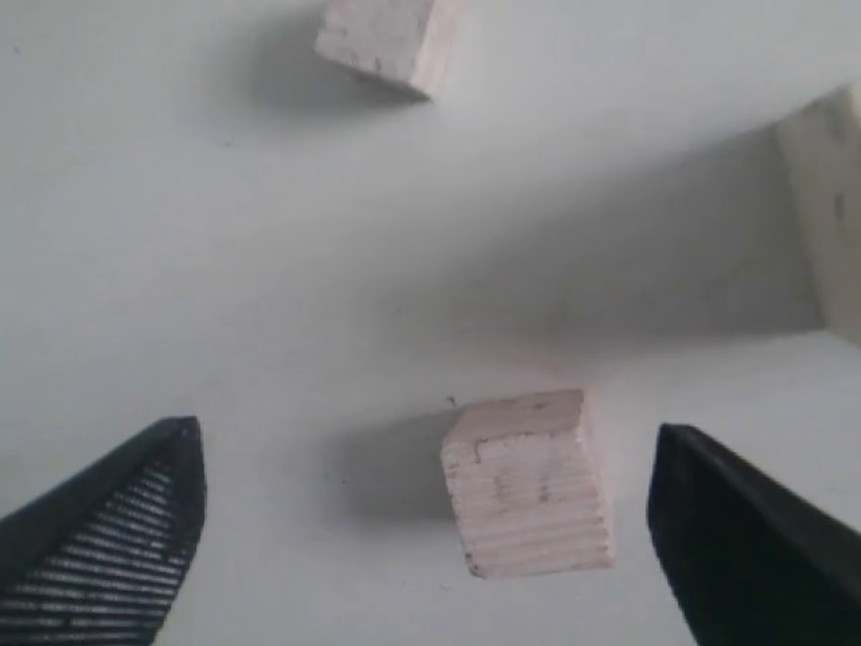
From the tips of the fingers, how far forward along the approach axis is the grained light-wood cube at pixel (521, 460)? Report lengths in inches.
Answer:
3.4 inches
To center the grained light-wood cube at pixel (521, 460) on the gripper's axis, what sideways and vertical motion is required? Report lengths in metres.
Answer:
0.029 metres right, 0.057 metres down
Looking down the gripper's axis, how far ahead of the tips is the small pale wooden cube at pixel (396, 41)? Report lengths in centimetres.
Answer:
14.1 centimetres
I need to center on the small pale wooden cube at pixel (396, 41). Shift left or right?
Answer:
left
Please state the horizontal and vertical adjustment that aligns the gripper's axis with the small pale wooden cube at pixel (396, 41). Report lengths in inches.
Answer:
0.5 inches left, 2.9 inches up
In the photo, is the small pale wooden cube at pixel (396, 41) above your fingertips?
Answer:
yes
